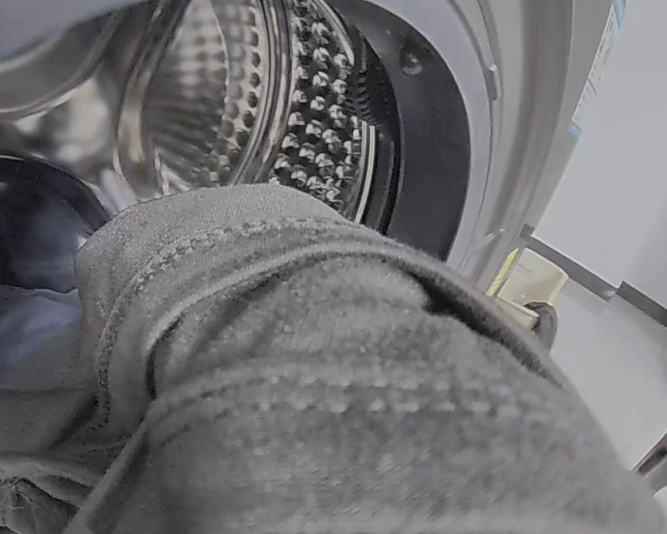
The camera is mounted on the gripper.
Point x=260, y=294 lies at roughly 9.2 cm from the camera.
The distance of point x=259, y=273 from point x=161, y=55 is about 33.6 cm.
The image puts point x=259, y=273 at a depth of 9.3 cm.
From the viewpoint of this photo, point x=198, y=277 is 9.4 cm away.
Relative to the camera, point x=161, y=55 sits at a depth of 33.0 cm.
Looking through the camera, point x=295, y=358 is about 8.2 cm away.
In this image, the depth of point x=6, y=320 is roughly 26.1 cm.
The camera is separated from point x=232, y=300 by 9.2 cm.
